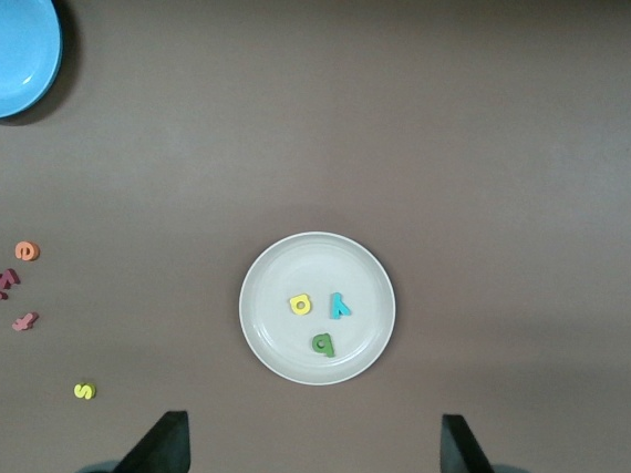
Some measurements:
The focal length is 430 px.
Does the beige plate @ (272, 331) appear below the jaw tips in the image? No.
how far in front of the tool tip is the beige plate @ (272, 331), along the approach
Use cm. Approximately 39.9 centimetres.
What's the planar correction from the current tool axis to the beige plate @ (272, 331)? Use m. It's 0.084 metres left and 0.072 metres down in the gripper's frame.
